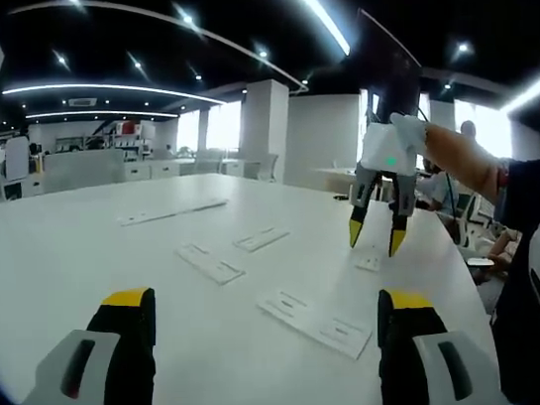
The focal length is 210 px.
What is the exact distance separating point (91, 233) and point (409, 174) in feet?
1.900

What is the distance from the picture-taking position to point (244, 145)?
436.4 centimetres

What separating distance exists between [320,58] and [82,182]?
12.773 feet

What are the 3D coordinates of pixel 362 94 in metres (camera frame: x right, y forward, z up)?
(2.010, 3.806, 2.340)

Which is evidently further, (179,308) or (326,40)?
(326,40)

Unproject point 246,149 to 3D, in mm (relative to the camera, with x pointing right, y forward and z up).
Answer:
(-498, 4344, 1128)

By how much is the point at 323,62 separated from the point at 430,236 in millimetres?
3918

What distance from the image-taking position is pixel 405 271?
25.3 centimetres

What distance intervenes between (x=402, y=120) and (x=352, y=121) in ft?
14.741

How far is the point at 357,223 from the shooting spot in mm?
308

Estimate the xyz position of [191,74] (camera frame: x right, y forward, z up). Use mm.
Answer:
(-1699, 3809, 2859)

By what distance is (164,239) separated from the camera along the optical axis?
0.346 metres

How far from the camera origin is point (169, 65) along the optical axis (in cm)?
327.1

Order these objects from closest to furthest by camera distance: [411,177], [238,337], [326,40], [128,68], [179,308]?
[238,337], [179,308], [411,177], [326,40], [128,68]

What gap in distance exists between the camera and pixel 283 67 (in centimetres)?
359.7

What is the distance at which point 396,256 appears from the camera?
12.07 inches

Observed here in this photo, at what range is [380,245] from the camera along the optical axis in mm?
359

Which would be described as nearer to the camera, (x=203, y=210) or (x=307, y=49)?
(x=203, y=210)

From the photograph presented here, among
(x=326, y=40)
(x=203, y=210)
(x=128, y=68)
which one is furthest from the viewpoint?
(x=128, y=68)

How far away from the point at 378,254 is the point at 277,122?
4.211 meters

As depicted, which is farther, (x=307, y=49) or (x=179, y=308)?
(x=307, y=49)

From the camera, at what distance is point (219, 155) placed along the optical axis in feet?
9.031

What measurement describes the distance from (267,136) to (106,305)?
13.821 ft
